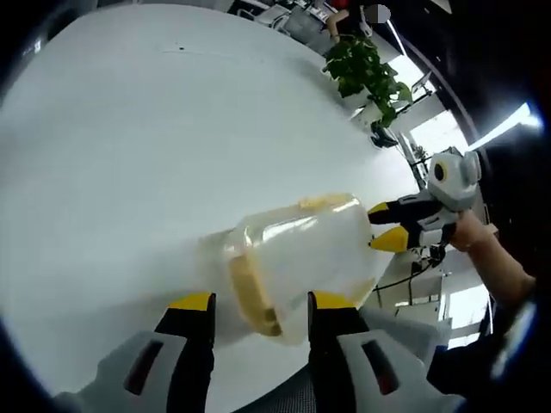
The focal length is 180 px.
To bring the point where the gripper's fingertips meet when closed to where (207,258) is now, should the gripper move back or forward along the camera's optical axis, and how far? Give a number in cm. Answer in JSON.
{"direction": "forward", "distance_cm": 4.0}

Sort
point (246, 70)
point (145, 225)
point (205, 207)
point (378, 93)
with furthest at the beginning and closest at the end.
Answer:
point (378, 93) → point (246, 70) → point (205, 207) → point (145, 225)

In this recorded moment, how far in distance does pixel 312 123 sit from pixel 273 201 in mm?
238

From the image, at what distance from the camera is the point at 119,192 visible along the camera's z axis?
13.1 centimetres

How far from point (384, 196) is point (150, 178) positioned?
22.68 inches

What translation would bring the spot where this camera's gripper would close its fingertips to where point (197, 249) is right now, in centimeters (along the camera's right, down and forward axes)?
(-6.7, -1.1, 3.7)

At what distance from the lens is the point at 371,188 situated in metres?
0.436

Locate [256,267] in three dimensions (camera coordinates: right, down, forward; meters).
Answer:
(-0.009, 0.040, 0.120)

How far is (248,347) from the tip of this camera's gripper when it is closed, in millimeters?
102

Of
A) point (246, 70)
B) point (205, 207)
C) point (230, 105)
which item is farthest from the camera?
point (246, 70)

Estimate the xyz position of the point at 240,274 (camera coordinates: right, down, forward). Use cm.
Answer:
(-2.0, 4.6, 12.0)

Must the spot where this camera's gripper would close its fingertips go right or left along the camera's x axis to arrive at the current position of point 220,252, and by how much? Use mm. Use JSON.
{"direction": "left", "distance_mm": 47}

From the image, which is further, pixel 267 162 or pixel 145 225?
pixel 267 162

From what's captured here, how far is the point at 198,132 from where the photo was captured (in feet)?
0.658

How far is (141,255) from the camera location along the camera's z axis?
0.130 meters

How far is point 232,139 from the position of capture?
0.226m

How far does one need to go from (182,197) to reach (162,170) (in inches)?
1.46

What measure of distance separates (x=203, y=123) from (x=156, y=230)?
0.482 ft

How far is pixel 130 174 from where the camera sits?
142mm

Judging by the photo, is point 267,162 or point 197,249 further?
point 267,162

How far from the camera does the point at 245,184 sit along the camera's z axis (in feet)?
0.708

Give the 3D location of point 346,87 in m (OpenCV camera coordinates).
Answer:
(0.277, -0.439, 0.513)

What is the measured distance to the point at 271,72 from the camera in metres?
0.357

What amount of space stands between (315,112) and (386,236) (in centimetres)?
34.3

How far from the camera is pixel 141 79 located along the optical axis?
0.169 meters

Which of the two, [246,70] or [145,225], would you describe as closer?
[145,225]

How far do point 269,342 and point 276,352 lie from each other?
1.9cm
